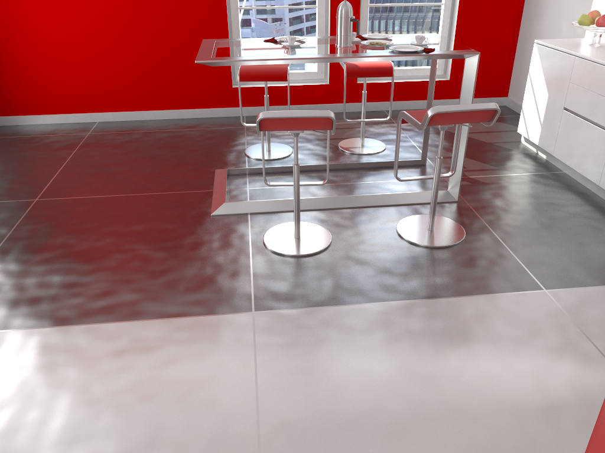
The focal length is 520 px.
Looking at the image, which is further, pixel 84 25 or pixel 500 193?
pixel 84 25

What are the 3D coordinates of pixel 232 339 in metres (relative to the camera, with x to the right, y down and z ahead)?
(-0.32, 0.51, 2.38)

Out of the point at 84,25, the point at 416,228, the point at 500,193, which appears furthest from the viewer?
the point at 84,25

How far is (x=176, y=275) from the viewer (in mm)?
2849

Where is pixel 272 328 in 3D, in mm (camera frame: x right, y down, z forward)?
(-139, 478, 2446)

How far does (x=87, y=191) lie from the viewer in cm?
384

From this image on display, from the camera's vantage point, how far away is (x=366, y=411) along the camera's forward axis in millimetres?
2009

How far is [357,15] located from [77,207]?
328 centimetres

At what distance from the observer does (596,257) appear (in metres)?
2.98

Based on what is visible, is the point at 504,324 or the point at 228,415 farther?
the point at 504,324

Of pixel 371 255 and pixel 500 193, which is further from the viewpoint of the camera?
pixel 500 193

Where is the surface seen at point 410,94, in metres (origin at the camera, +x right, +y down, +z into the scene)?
(1.16, -1.42, 5.62)

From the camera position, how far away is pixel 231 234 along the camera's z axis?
128 inches

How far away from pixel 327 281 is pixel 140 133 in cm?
304

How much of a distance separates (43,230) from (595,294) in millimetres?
3219

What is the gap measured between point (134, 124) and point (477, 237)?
144 inches

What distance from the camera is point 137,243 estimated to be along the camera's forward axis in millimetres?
3166

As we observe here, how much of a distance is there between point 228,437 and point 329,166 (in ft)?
8.60

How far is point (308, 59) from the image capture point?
3.08 metres

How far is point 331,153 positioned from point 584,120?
1.92 metres

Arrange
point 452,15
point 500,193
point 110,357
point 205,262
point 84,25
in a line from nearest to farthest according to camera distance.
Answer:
point 110,357
point 205,262
point 500,193
point 84,25
point 452,15

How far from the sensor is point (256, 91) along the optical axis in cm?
543

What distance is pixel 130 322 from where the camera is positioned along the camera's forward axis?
8.18 ft
